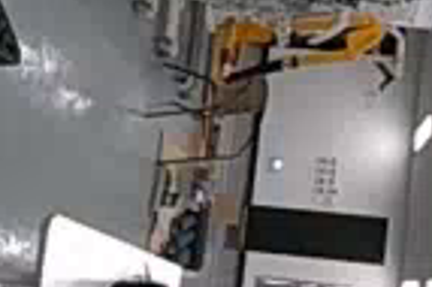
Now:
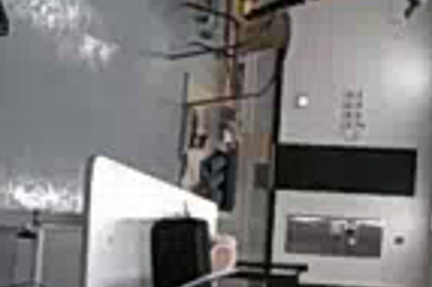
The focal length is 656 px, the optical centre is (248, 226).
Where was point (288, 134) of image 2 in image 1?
[261, 196]
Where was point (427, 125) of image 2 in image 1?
[398, 195]
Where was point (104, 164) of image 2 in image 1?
[61, 224]
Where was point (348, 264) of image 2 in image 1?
out of view
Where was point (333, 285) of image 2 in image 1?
out of view
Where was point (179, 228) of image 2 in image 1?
out of view
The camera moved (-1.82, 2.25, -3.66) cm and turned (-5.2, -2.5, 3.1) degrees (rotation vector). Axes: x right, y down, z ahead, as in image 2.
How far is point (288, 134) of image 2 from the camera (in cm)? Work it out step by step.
Same point in image 1: (261, 196)
Lens distortion: small
With the camera's turn undone = (261, 196) rotated by (5.2, 2.5, -3.1) degrees = (287, 134)
Shift in x = 287 - 288 = -1 px, too small to triangulate
Estimated depth ≈ 936.8 cm
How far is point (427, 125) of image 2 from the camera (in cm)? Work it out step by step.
Same point in image 1: (398, 195)
Lens distortion: small
With the camera's turn undone = (398, 195) rotated by (5.2, 2.5, -3.1) degrees = (426, 125)
Shift in x = 426 - 427 = -1 px, too small to triangulate
Estimated depth ≈ 911.2 cm
